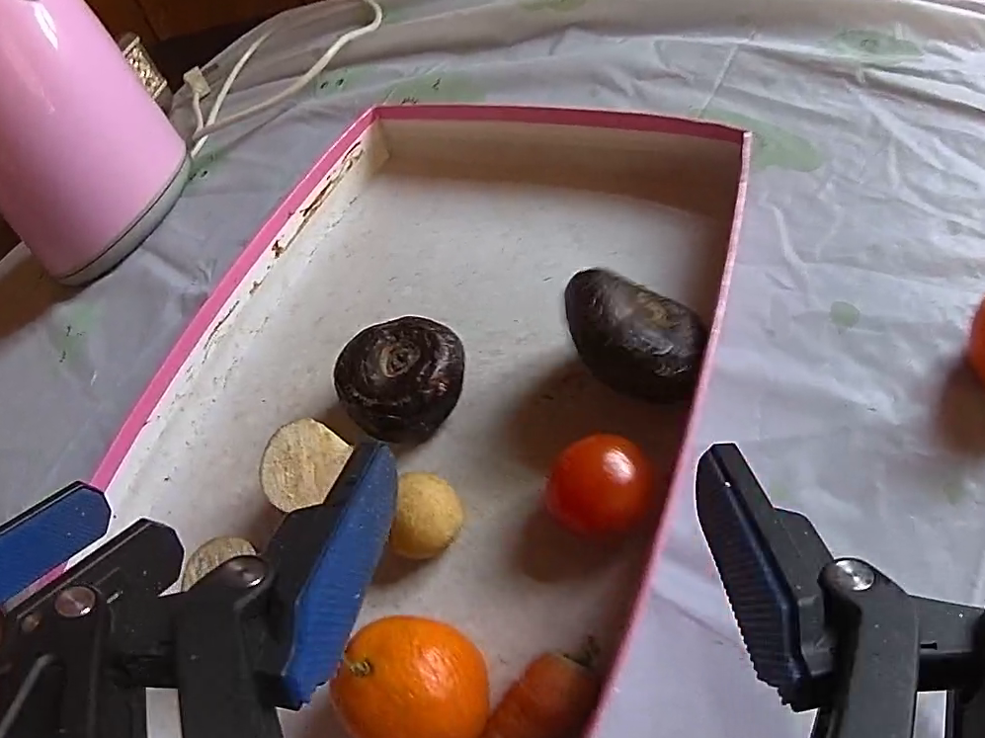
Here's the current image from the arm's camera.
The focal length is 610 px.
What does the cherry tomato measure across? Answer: approximately 1 in
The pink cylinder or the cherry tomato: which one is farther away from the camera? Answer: the pink cylinder
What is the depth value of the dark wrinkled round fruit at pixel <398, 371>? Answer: approximately 7 in
